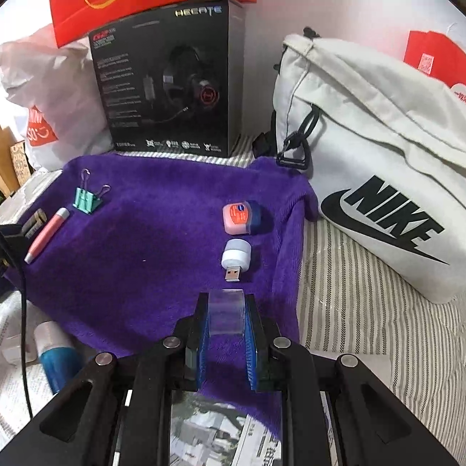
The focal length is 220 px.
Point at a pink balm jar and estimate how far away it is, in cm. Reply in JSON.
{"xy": [243, 217], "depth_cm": 20.5}
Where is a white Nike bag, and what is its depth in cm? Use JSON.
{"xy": [408, 172], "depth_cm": 12.9}
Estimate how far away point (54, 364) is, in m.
0.108
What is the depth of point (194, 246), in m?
0.208
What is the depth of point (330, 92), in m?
0.147
